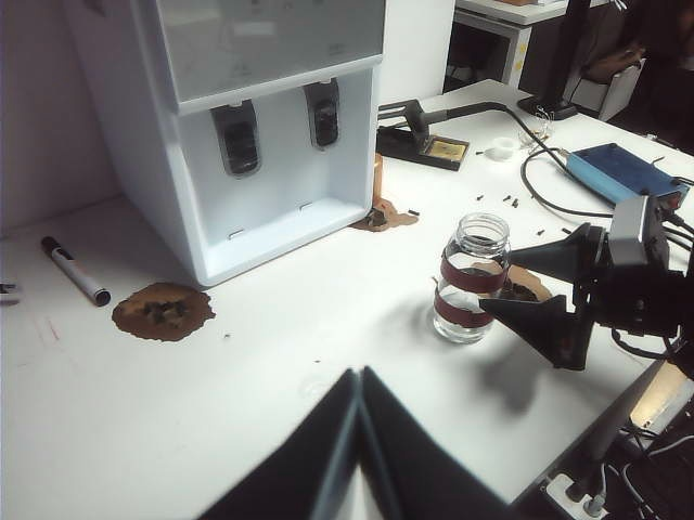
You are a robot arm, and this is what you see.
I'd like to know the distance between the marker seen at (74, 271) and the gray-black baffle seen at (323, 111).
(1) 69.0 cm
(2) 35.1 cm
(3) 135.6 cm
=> (2) 35.1 cm
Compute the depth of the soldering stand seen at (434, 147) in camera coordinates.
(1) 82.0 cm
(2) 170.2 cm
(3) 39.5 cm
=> (1) 82.0 cm
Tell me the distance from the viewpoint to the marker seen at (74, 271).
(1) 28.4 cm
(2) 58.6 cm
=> (2) 58.6 cm
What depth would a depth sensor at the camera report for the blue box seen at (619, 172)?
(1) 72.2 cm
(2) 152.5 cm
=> (1) 72.2 cm
